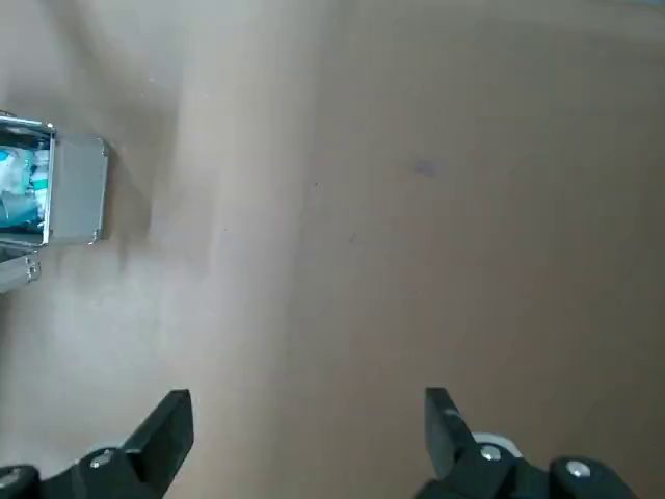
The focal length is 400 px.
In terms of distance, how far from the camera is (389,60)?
0.582 m

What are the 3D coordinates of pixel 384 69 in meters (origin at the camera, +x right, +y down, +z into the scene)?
(0.074, -0.265, 0.584)

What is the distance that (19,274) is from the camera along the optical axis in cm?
48.1

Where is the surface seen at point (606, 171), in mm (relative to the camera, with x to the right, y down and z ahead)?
(392, -116, 574)

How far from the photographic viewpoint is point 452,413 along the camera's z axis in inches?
4.66

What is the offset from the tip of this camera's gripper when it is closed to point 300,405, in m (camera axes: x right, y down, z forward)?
(-0.044, 0.190, 0.478)

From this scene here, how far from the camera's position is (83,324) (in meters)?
0.648

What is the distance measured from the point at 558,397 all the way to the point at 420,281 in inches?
10.81

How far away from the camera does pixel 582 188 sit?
578 millimetres

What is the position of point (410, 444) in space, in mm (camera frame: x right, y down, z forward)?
(121, 302, 626)

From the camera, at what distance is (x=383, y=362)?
2.030 ft

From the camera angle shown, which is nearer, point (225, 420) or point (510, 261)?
point (510, 261)

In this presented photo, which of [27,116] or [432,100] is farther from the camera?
[27,116]

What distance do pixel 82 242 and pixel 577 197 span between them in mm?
727

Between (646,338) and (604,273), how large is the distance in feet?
0.378

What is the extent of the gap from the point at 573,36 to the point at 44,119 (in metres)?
0.799

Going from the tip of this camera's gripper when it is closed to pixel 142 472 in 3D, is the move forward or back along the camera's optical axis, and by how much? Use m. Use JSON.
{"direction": "back", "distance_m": 0.050}

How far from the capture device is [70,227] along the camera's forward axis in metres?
0.552

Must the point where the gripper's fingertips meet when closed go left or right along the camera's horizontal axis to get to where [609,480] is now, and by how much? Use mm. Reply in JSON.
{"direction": "right", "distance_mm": 68}

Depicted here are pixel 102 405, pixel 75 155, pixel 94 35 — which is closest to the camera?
pixel 75 155

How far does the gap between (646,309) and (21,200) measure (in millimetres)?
931

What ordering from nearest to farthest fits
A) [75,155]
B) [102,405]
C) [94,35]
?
[75,155] → [94,35] → [102,405]

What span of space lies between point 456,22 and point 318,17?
0.654 ft

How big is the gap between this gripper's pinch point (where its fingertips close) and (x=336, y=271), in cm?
45.8

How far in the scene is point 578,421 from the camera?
0.605 m

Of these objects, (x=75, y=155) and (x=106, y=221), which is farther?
(x=106, y=221)

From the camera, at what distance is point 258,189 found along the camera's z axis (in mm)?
611
